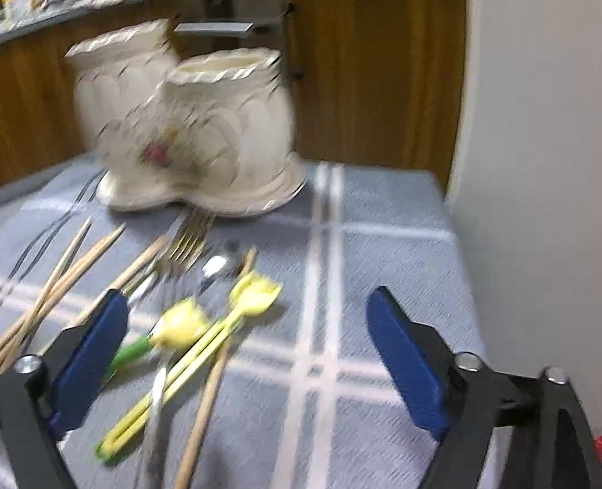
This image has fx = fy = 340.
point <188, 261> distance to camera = 9.2 in
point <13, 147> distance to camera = 42.7 in
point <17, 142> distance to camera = 42.7 in
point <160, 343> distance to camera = 6.7 in
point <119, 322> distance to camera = 3.9 in
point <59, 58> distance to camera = 40.3 in
